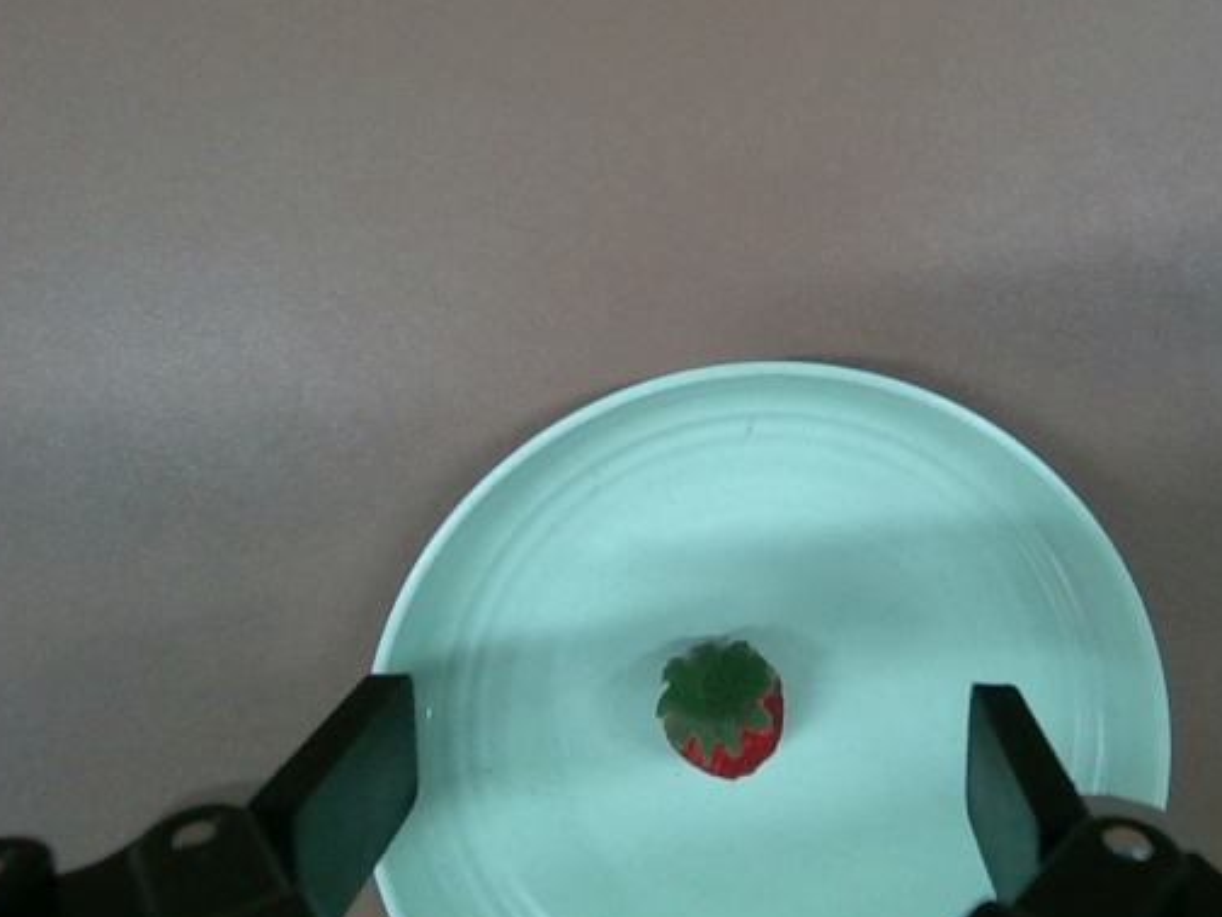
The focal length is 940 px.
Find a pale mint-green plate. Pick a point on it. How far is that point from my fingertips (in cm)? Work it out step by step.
Where the fingertips would meet: at (693, 734), depth ≈ 16.4 cm
Pale mint-green plate: at (818, 513), depth ≈ 24.8 cm
Forward = object depth - fingertip depth = 24.8 - 16.4 = 8.4 cm
Right of the fingertips ≈ 2.8 cm
Down from the fingertips ≈ -2.7 cm
Distance = sqrt(forward^2 + right^2 + down^2) = sqrt(8.4^2 + 2.8^2 + (-2.7)^2) = 9.3 cm
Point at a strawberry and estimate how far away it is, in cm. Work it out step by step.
Location: (721, 707)
Edges: (721, 641), (721, 775)
Apparent size = 775 - 641 = 134 px
Actual size ≈ 3.1 cm
Distance from the camera = focal length * actual size / apparent size = 940 * 3.1 / 134 = 21.7 cm
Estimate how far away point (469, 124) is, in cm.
24.4
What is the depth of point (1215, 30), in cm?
25.2
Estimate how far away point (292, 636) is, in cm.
24.8
